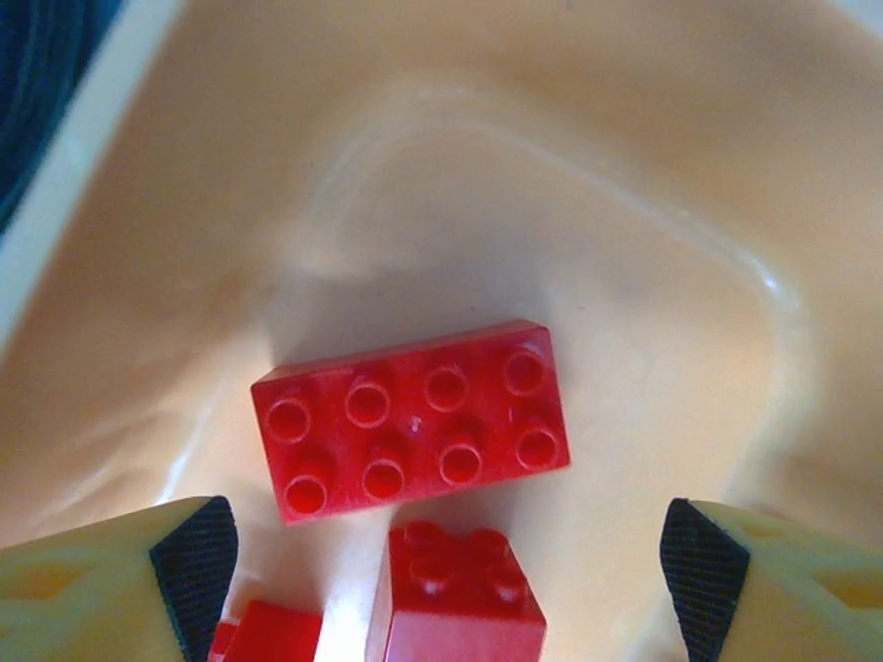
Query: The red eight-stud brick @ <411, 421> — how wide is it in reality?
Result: 3.2 centimetres
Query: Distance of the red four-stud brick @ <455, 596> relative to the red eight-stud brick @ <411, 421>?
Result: 3.6 centimetres
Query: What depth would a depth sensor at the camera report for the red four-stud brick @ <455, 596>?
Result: 10.7 centimetres
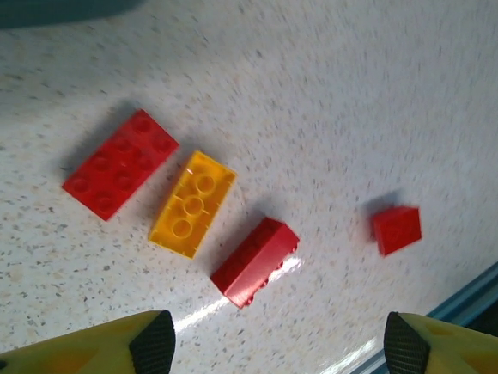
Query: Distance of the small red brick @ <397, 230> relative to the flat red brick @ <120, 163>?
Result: 22.3 centimetres
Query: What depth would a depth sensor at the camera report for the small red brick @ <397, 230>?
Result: 29.0 centimetres
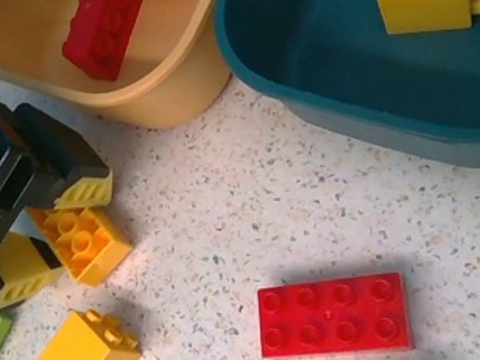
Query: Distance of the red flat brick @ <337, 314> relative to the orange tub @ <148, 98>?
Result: 13.4 centimetres
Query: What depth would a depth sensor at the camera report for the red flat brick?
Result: 26.3 centimetres
